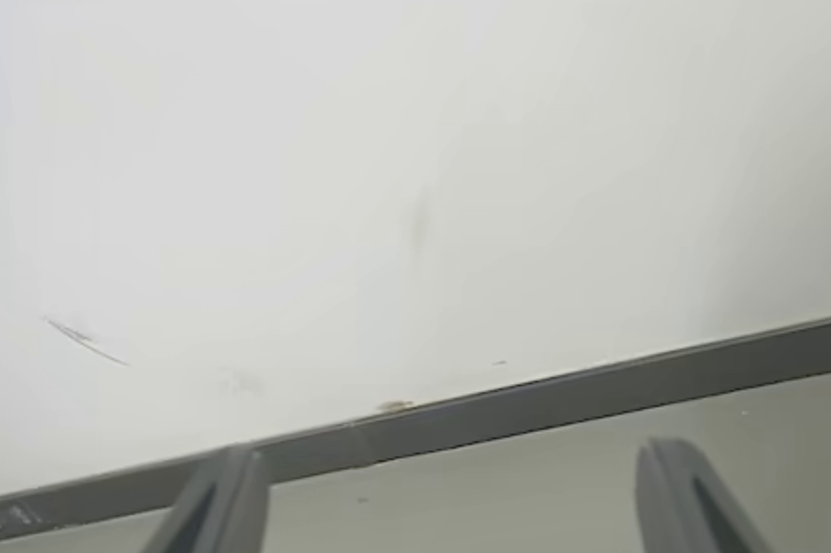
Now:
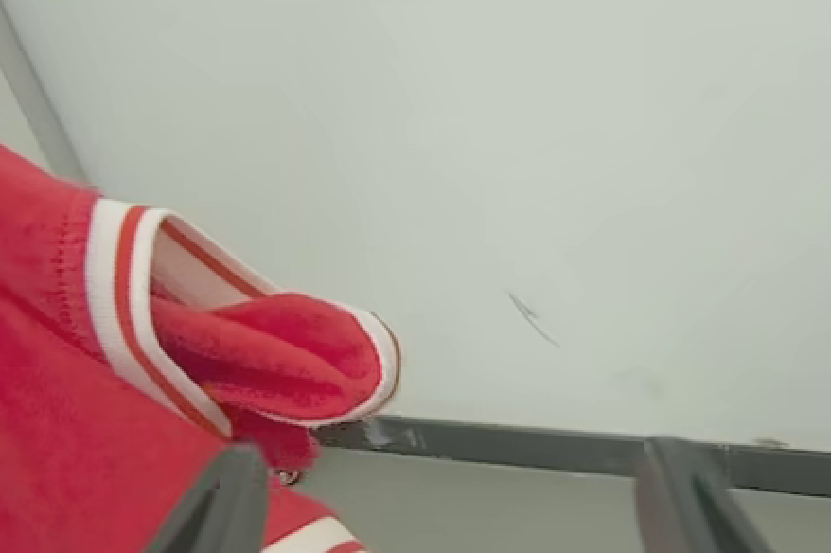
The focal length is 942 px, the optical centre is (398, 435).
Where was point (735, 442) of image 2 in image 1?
[359, 415]
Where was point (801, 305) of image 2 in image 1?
[358, 251]
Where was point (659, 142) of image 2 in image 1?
[133, 108]
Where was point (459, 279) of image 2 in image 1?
out of view
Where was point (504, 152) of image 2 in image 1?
out of view
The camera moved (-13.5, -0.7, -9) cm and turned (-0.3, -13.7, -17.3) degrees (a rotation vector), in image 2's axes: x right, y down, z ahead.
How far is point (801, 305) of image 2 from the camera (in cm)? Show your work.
In image 1: (358, 251)
Lens distortion: small
Without the rotation = (358, 251) rotated by (0.3, 13.7, 17.3) degrees = (642, 272)
Disparity in x = 642 - 801 = -159 px
Pixels from centre = 642 - 398 = 244 px
Depth = (focal length * move right - pixels from centre * move ahead) / disparity = (942 * (-13.5) - 244 * (-9)) / (-159) = (-12717 - (-2196)) / (-159) = -10521 / (-159) = 66.2 cm
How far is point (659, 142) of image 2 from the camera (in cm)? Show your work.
In image 1: (133, 108)
Lens distortion: small
Without the rotation = (133, 108) rotated by (0.3, 13.7, 17.3) degrees = (467, 81)
Disparity in x = 467 - 659 = -192 px
Pixels from centre = 467 - 398 = 69 px
Depth = (focal length * move right - pixels from centre * move ahead) / disparity = (942 * (-13.5) - 69 * (-9)) / (-192) = (-12717 - (-621)) / (-192) = -12096 / (-192) = 63.0 cm
